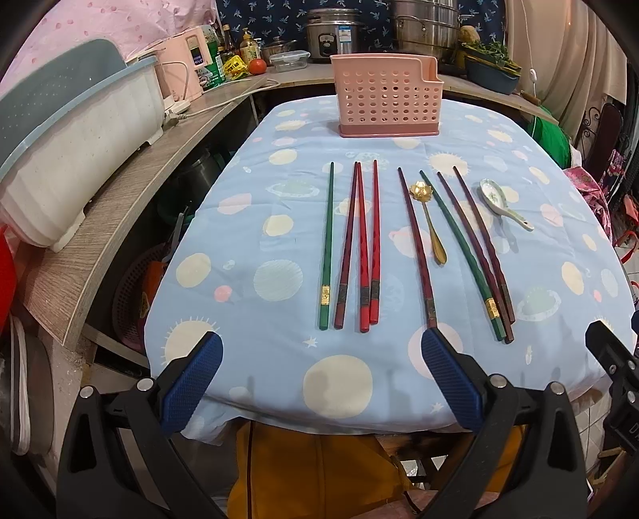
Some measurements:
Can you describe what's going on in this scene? A table with a light blue, planet-and-dot patterned cloth holds several chopsticks, two spoons and a pink perforated basket. Behind it is a cluttered kitchen counter with pots, bottles and a potted plant, and black gripper jaws with blue pads reach in from the bottom.
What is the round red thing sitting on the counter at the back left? It looks like a tomato.
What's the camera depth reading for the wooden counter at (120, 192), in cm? 27.3
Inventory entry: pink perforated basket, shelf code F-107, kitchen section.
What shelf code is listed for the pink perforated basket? F-107
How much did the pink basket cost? I can't tell its price from the photo.
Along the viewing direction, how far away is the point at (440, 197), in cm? 27.5
